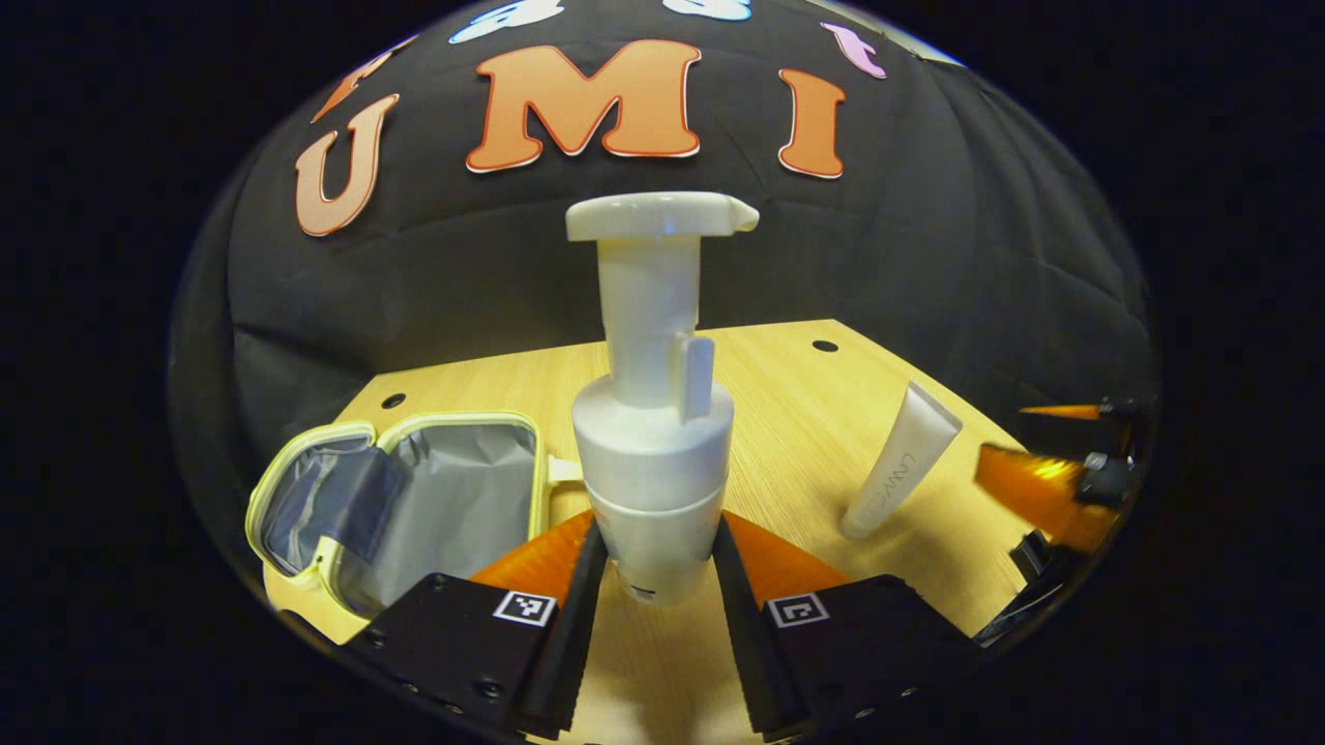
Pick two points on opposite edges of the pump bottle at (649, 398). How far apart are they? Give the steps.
Actual size: about 4.3 cm
Opposite edges: (575, 401), (729, 396)
Size in the image = sqrt((729 - 575)^2 + (401 - 396)^2) = 154 px
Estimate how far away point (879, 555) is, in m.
0.229
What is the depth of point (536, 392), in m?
0.524
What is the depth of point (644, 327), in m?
0.073
